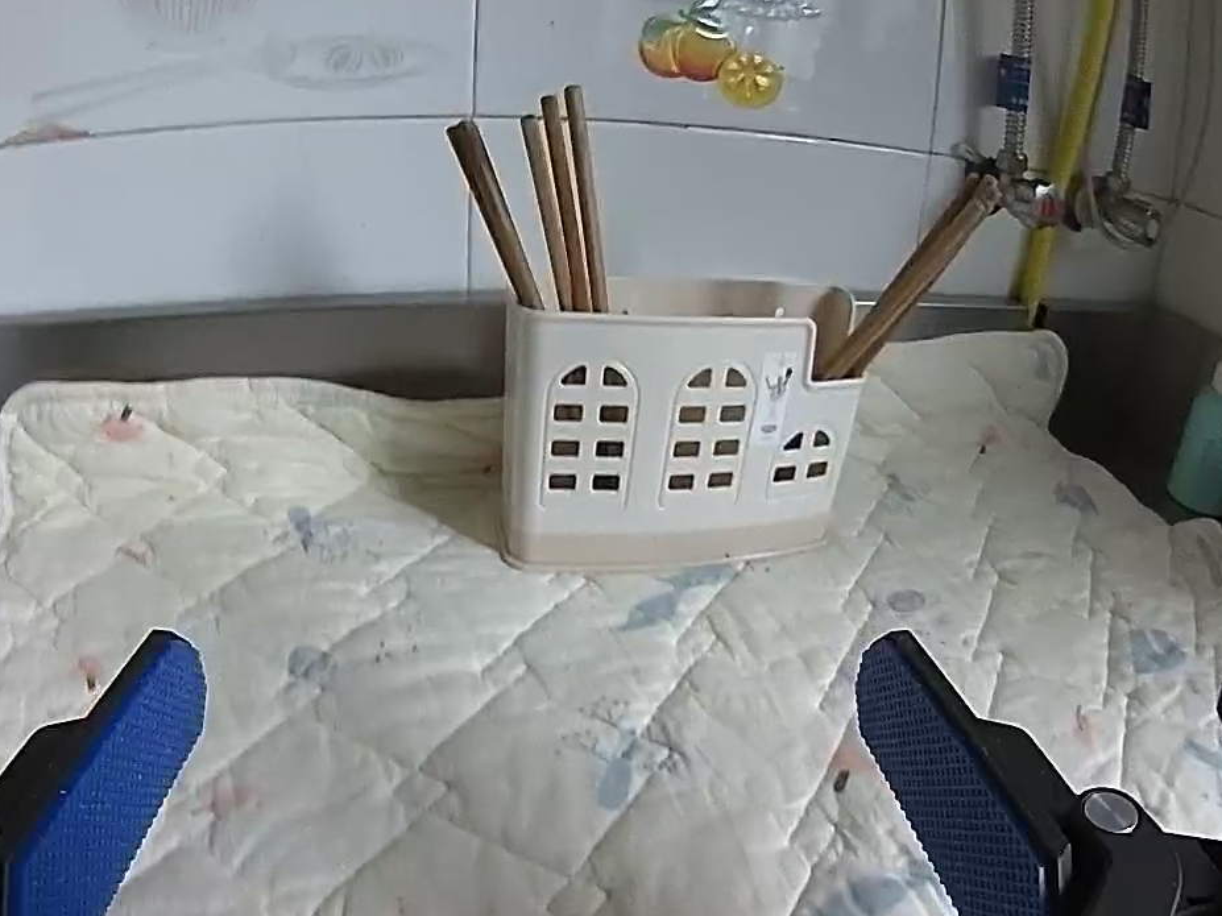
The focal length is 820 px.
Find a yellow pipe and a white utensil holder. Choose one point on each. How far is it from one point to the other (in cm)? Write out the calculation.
Yellow pipe: pixel (1075, 124), depth ≈ 50.1 cm
White utensil holder: pixel (671, 427), depth ≈ 39.9 cm
Gap across the image ≈ 42.1 cm
Depth gap = 50.1 - 39.9 = 10.2 cm
Total distance = √(gap across the image² + depth gap²) = √(42.1² + 10.2²) = 43.3 cm
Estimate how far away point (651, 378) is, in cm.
38.6
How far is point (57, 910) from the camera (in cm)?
6.2
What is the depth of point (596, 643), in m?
0.372
